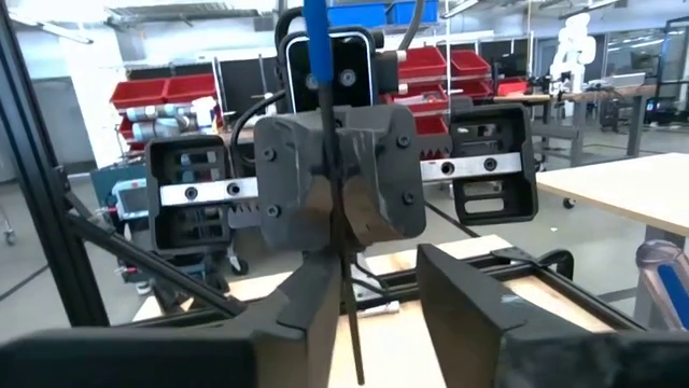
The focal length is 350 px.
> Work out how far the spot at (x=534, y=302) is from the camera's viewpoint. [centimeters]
About 55.4 centimeters
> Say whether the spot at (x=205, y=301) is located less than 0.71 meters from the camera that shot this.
Yes
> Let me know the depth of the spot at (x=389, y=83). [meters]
About 0.194 meters
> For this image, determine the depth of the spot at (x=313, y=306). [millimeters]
About 67 millimeters
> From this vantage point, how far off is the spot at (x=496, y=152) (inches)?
About 6.9 inches
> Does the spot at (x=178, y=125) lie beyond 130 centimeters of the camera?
Yes
